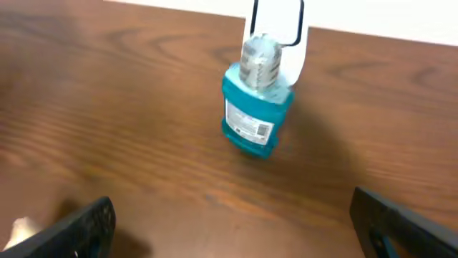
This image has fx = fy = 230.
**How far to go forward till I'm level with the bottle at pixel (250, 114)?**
13.4 cm

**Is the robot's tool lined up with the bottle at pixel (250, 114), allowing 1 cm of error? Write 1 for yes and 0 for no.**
0

